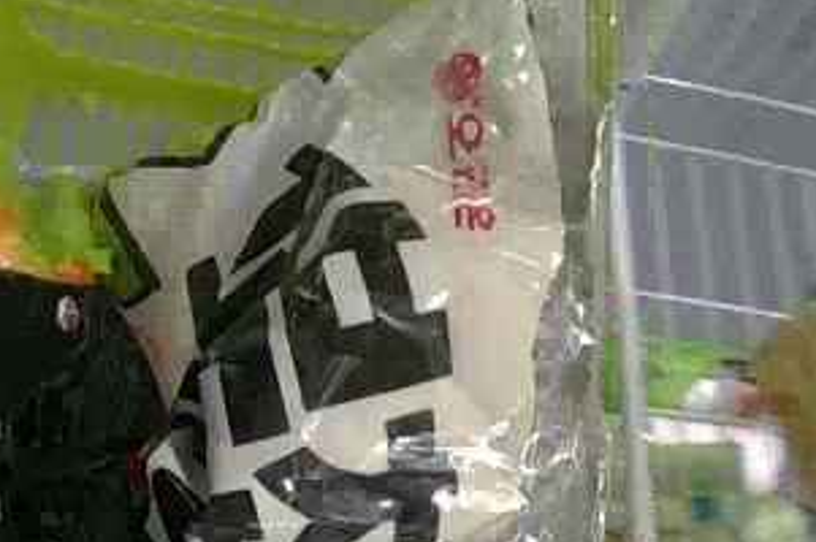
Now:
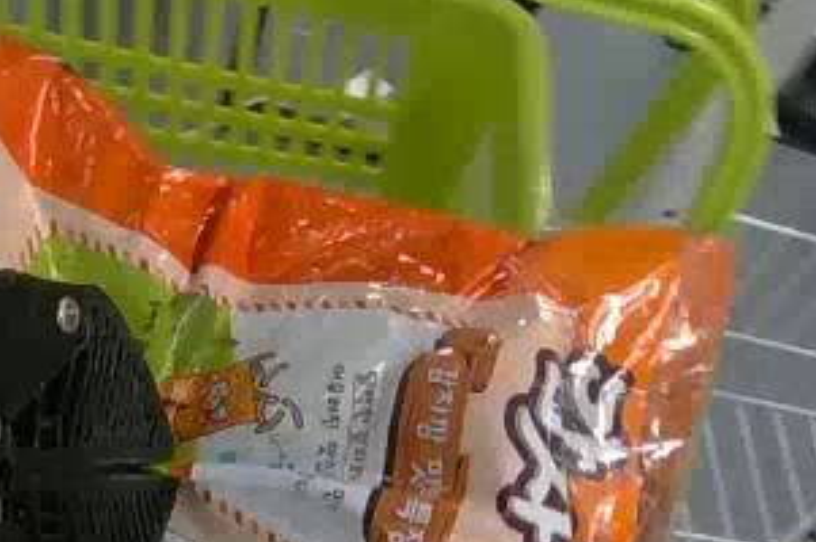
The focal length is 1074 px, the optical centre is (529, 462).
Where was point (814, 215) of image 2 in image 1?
out of view
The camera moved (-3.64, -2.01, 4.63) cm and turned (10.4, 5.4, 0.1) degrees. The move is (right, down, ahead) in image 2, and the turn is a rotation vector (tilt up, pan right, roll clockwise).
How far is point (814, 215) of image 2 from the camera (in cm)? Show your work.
Match in image 1: out of view, so can't triangulate
Depth ~ 204.0 cm
